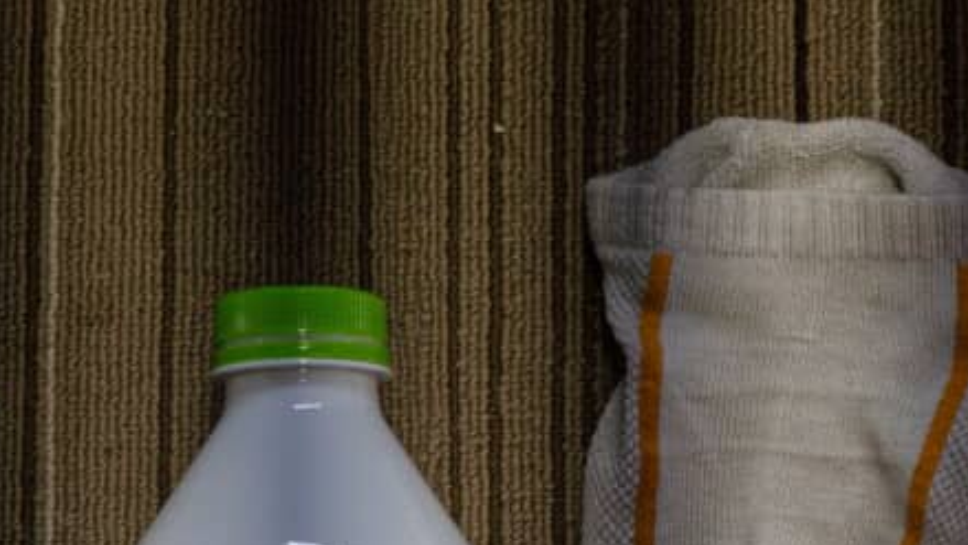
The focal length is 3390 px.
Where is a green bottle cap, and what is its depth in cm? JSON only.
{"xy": [300, 327], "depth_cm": 77.5}
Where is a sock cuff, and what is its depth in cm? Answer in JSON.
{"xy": [803, 195], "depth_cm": 81.1}
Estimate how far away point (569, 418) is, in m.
0.820
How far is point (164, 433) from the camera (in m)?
0.818
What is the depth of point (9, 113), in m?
0.826
